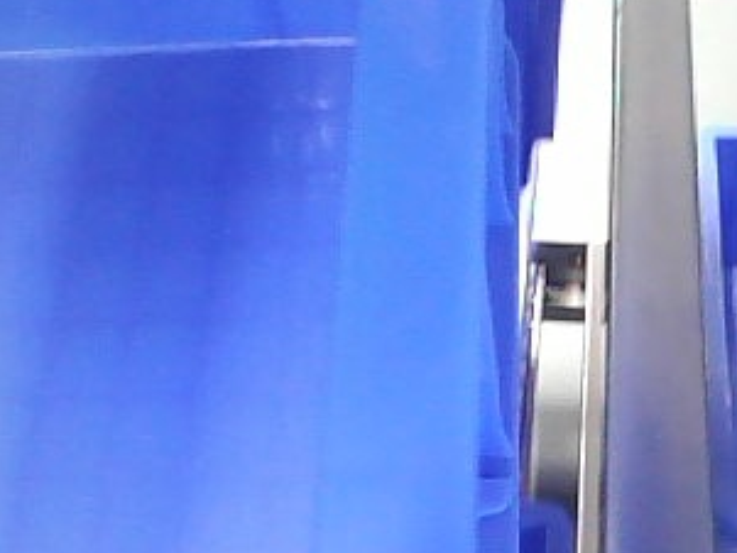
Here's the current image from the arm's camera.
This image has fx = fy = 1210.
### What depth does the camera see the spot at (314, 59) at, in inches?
about 14.1in

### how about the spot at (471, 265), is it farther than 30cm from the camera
no

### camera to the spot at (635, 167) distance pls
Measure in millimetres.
about 532mm

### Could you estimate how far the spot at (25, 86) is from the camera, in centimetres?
about 36.2cm

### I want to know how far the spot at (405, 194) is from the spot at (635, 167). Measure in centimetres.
about 39.6cm

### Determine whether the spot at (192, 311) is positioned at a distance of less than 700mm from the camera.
yes

